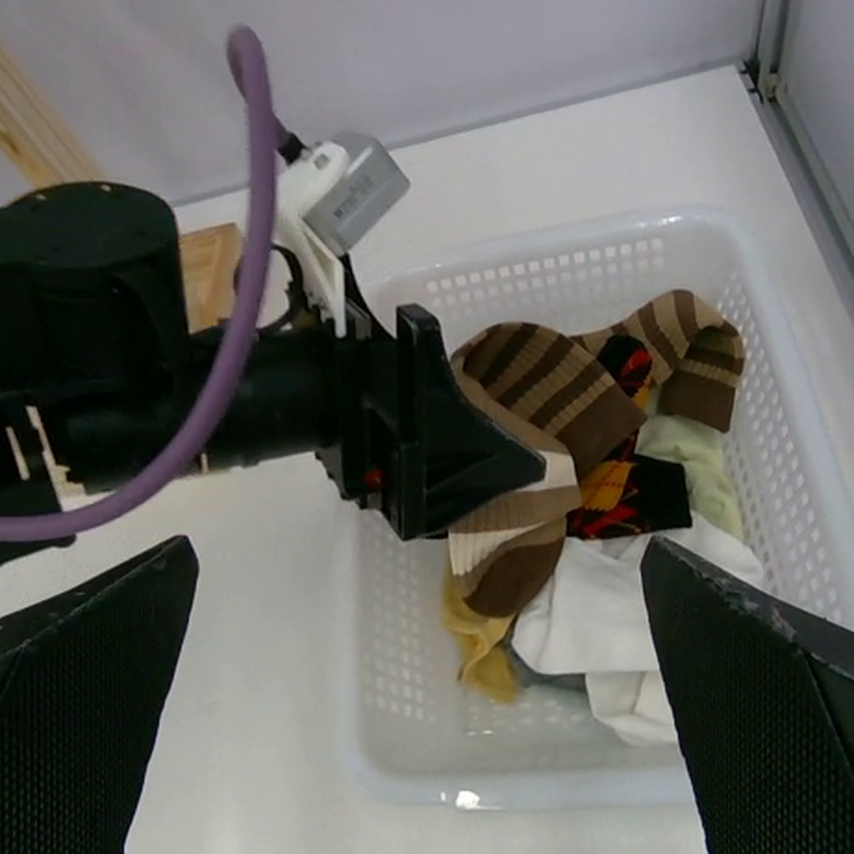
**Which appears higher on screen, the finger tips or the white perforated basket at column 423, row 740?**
The finger tips.

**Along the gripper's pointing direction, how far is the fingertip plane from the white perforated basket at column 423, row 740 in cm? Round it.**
Around 6 cm.

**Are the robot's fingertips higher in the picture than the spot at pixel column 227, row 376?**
No.

